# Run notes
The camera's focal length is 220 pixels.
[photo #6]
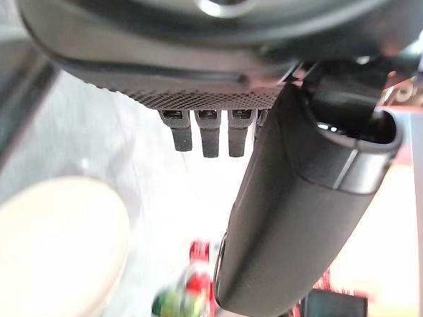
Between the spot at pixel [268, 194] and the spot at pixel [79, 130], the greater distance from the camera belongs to the spot at pixel [79, 130].
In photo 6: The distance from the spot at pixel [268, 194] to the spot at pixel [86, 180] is 27.7 centimeters.
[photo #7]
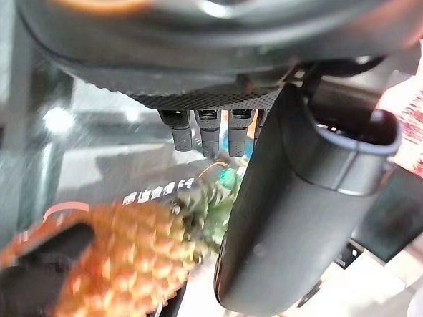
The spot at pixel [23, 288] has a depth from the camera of 11.1 centimeters.
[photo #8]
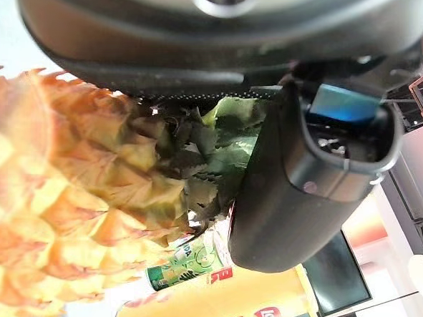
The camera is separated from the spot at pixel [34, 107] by 7.4 centimeters.
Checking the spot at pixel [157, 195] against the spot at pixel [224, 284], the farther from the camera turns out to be the spot at pixel [224, 284].
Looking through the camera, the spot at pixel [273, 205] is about 6.1 centimeters away.
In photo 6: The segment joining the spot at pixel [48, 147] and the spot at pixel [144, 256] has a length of 27.0 centimeters.
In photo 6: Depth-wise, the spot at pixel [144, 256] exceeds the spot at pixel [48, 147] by 16.2 centimeters.
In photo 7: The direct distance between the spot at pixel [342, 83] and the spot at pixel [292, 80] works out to 1.2 centimeters.
